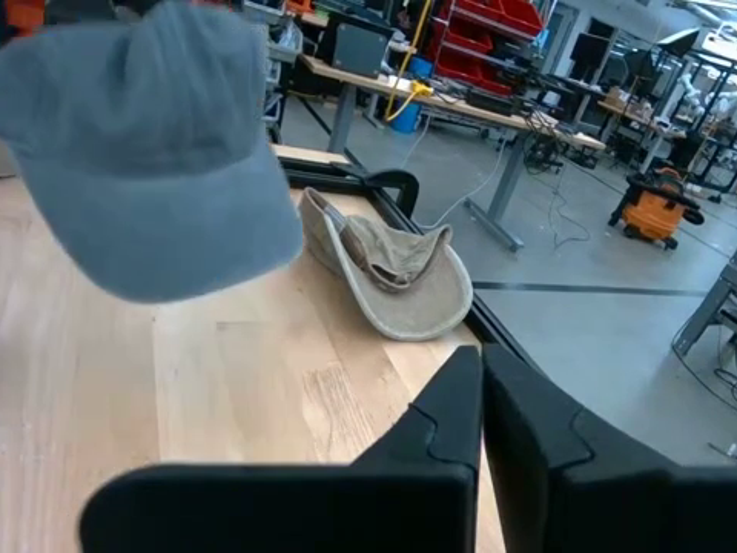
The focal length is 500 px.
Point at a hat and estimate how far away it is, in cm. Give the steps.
Position in the image: (403, 269)
Edges: (311, 252), (471, 296)
Apparent size = sqrt((471 - 311)^2 + (296 - 252)^2) = 166 px
Real size ≈ 17.9 cm
Distance from the camera = focal length * real size / apparent size = 500 * 17.9 / 166 = 53.9 cm
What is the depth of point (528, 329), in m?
2.311
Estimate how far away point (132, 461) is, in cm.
29.0
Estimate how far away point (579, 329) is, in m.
2.469
